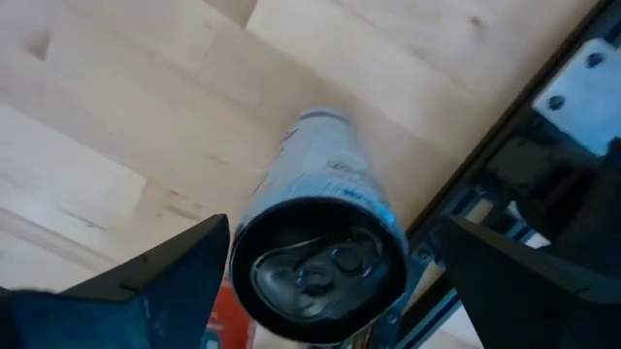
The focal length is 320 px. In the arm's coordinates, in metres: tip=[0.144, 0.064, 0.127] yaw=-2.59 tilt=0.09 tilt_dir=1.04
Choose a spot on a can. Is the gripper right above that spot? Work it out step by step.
Can: pixel (320, 265)
Where the gripper would land: (341, 228)
Offset right in the image ≈ -0.006 m
Offset up in the image ≈ -0.004 m
Image right, in the arm's axes = (cos(yaw), sin(yaw)) = (cos(-2.59), sin(-2.59)) = (-0.852, -0.524)
Image up, in the arm's axes = (-sin(yaw), cos(yaw)) = (0.524, -0.852)
Move = offset right × image right + offset up × image up = -0.006 × (-0.852, -0.524) + (-0.004) × (0.524, -0.852) = (0.003, 0.007) m
Target = tip + move = (0.144, 0.064) + (0.003, 0.007) = (0.147, 0.071) m
Length of the move = √(0.003² + 0.007²) = 0.008 m
Lined up (within 0.02 m)? 0.008 < 0.02, so yes
